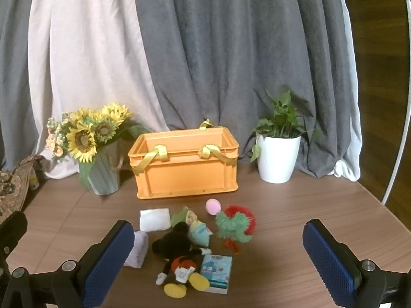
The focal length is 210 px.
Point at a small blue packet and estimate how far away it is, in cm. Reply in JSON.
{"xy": [218, 273], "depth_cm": 32.3}
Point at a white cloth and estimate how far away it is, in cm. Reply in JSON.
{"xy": [154, 219], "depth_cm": 48.9}
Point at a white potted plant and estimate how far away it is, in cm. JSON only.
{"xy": [278, 150], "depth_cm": 58.1}
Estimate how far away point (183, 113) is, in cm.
68.3
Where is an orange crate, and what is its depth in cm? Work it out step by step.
Location: (186, 165)
Edge pixels: (131, 167), (238, 156)
Size in pixels = √((238 - 131)² + (167 - 156)²) = 108 px
True size ≈ 28.5 cm
Depth = focal length · true size / size in pixels = 210 · 28.5 / 108 = 55.4 cm
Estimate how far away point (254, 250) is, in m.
0.401
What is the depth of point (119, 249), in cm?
8.6
